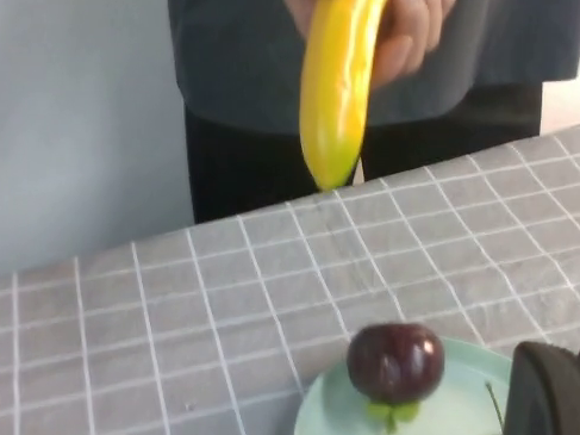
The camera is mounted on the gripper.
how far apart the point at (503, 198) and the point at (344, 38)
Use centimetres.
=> 38.9
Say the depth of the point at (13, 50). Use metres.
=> 0.795
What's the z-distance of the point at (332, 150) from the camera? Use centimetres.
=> 35.3
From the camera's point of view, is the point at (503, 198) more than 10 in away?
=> yes
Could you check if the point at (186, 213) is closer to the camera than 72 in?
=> yes
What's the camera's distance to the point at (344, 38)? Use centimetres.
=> 35.0
